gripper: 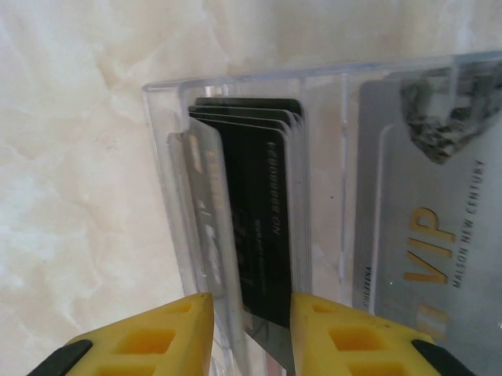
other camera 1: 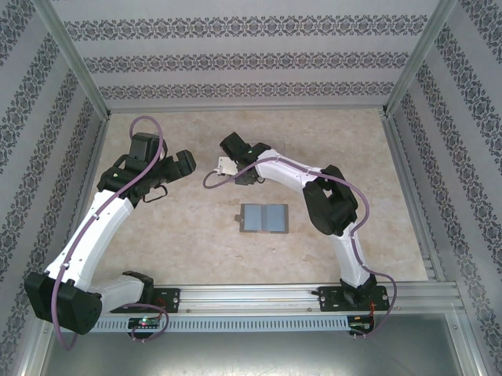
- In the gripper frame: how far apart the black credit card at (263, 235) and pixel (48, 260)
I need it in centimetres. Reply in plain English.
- It comes to 8 centimetres.
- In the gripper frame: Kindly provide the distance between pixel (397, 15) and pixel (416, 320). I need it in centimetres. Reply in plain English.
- Estimated: 14 centimetres.
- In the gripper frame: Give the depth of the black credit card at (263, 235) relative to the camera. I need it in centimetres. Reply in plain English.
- Its depth is about 9 centimetres.
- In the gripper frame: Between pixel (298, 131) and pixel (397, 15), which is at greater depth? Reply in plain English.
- That would be pixel (397, 15).
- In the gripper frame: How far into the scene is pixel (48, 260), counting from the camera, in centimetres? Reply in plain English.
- Roughly 11 centimetres.
